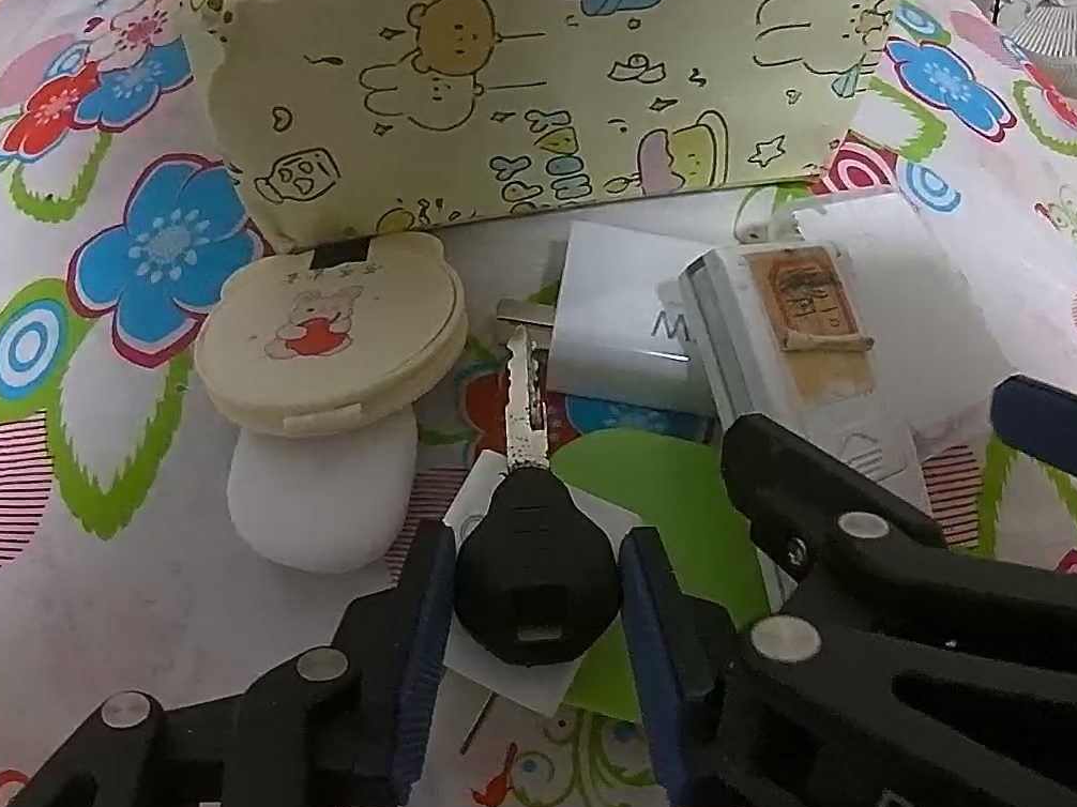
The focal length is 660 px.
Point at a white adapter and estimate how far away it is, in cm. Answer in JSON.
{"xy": [618, 320], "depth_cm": 16.6}
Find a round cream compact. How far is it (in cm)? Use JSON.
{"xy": [331, 340], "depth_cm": 15.8}
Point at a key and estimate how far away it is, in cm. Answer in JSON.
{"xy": [536, 592], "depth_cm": 11.4}
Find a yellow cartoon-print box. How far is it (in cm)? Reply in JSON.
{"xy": [522, 94], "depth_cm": 15.9}
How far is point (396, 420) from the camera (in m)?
0.16
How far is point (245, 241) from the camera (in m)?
0.21
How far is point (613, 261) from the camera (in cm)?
17.4
